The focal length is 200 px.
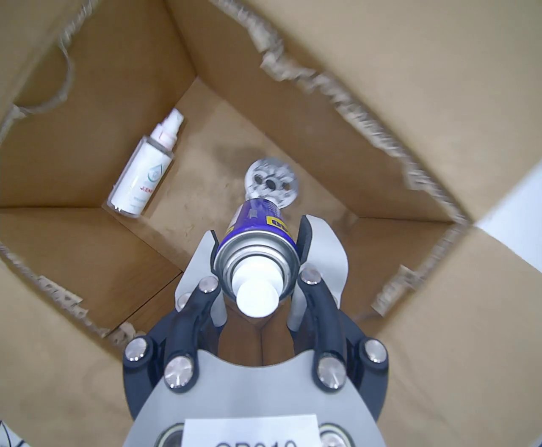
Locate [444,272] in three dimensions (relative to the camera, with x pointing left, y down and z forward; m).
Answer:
(-0.121, 0.035, 0.130)

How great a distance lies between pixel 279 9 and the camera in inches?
4.21

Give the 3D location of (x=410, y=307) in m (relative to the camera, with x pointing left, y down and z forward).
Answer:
(-0.099, 0.059, 0.134)

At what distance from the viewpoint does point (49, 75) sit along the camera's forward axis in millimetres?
127

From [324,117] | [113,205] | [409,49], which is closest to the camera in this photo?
[409,49]

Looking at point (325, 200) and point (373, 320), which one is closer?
point (373, 320)

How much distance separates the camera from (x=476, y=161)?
12.0 cm

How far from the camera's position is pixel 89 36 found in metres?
0.130

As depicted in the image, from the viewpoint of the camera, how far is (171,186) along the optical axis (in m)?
0.272

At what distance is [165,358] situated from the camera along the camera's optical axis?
2.47 inches

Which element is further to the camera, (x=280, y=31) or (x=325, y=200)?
(x=325, y=200)

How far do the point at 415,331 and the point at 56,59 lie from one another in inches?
11.89

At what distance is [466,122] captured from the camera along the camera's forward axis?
11.3 centimetres

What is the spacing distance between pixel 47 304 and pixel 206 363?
0.147m

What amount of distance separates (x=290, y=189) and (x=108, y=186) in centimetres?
23.5

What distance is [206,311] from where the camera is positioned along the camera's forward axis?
0.260 feet

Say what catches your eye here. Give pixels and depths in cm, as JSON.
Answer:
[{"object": "box", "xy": [75, 139], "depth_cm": 18.1}, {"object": "purple spray can", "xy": [260, 241], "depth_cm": 9.3}]

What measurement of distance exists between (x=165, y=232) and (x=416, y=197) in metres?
0.282
